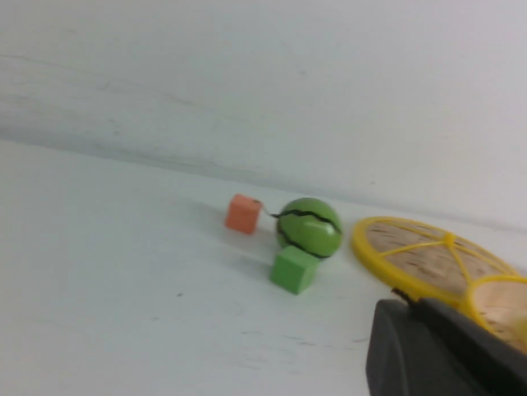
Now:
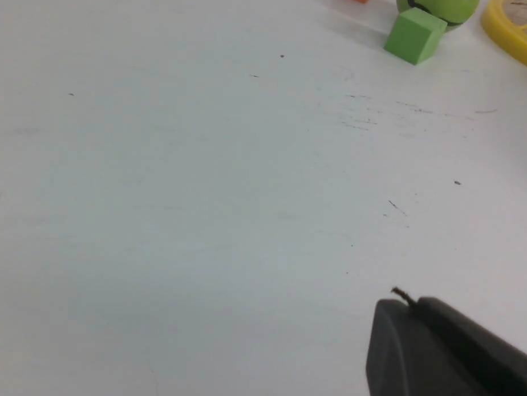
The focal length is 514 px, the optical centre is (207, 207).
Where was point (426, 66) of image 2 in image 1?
[307, 294]
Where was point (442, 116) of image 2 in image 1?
[322, 347]
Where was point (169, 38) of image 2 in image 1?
[75, 284]
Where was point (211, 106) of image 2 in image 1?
[113, 357]
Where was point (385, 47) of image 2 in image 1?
[270, 278]
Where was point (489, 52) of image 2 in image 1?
[359, 277]
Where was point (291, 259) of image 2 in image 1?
out of view
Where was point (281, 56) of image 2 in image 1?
[179, 295]
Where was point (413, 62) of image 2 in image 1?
[295, 292]
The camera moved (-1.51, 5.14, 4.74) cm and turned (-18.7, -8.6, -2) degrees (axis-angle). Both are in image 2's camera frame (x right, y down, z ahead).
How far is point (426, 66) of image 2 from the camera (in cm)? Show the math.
Match in image 1: (307, 294)
Lens distortion: small
Corrected for the turn = (307, 294) rotated by (18.7, 8.6, 2) degrees = (390, 130)
Disparity in y = 130 − 66 = 64 px
Pixels from centre = 130 − 207 = -77 px
Depth = (focal length × move down − pixels from centre × move ahead) ÷ disparity = (514 × 5.14 − (-77) × 4.74) ÷ 64 = (2641.96 − (-364.98)) ÷ 64 = 3006.94 ÷ 64 = 47.0 cm
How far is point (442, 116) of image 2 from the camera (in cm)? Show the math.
Match in image 1: (322, 347)
Lens distortion: small
Corrected for the turn = (322, 347) rotated by (18.7, 8.6, 2) degrees = (399, 183)
Disparity in y = 183 − 116 = 67 px
Pixels from centre = 183 − 207 = -24 px
Depth = (focal length × move down − pixels from centre × move ahead) ÷ disparity = (514 × 5.14 − (-24) × 4.74) ÷ 67 = (2641.96 − (-113.76)) ÷ 67 = 2755.72 ÷ 67 = 41.1 cm
